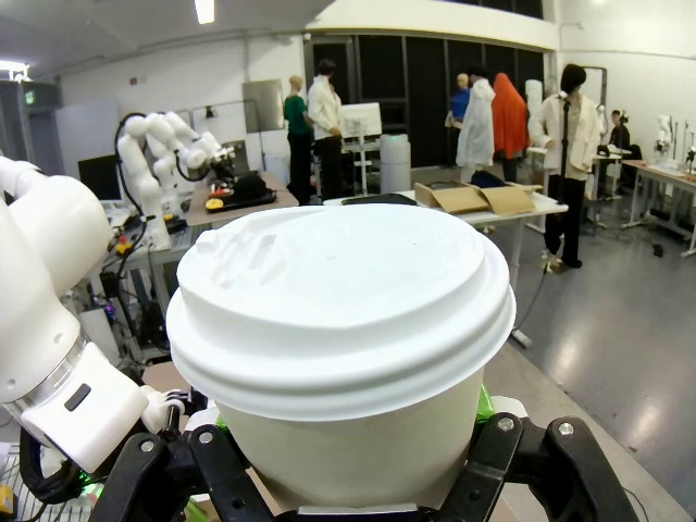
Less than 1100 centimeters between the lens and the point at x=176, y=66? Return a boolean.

True

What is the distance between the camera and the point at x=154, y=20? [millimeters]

3444 millimeters or so.

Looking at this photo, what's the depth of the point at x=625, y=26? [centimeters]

431.7 centimeters from the camera.

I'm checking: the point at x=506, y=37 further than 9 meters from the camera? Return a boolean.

False

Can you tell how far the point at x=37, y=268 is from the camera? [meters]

The depth is 0.197 meters.

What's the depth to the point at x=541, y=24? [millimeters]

The camera is 6017 millimeters from the point at x=541, y=24.

